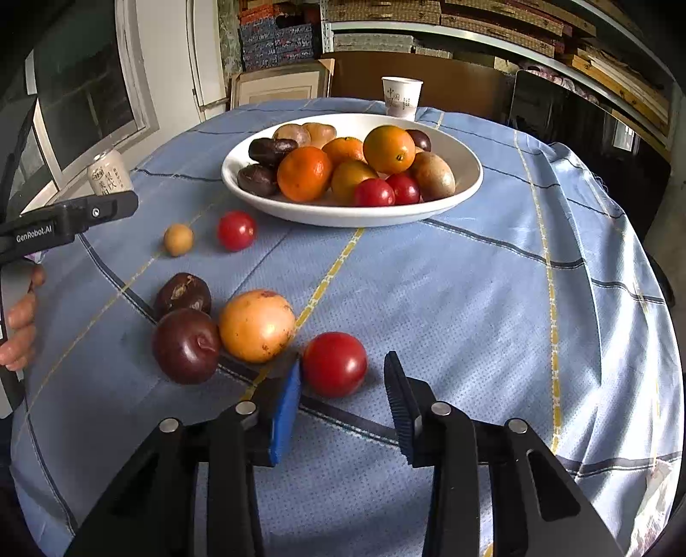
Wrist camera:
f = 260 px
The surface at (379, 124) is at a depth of 0.306 m.
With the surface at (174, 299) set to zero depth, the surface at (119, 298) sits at 0.023 m.
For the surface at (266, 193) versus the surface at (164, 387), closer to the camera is the surface at (164, 387).
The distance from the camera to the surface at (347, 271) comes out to 0.174 m.
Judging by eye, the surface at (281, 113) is 0.467 m from the camera.
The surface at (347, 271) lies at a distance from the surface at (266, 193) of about 0.101 m.
